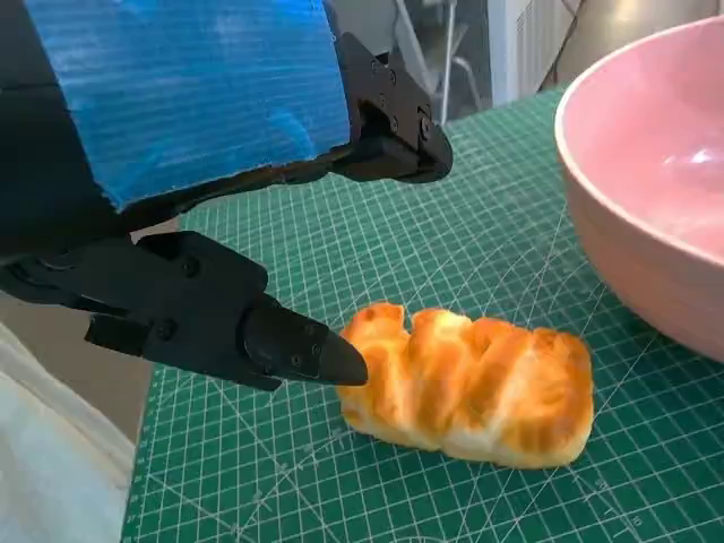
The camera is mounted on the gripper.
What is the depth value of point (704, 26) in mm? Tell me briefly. It's roughly 220 millimeters from the lens.
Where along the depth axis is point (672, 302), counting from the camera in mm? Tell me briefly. The depth is 146 millimeters.
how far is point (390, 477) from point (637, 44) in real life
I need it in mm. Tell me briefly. About 240 millimeters, straight-line.
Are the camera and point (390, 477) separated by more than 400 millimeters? no
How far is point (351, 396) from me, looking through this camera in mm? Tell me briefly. Somewhere near 200 millimeters.
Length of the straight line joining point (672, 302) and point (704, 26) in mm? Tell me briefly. Roughly 167 millimeters in a straight line.
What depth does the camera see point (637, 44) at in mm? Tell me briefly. It's 217 millimeters away.
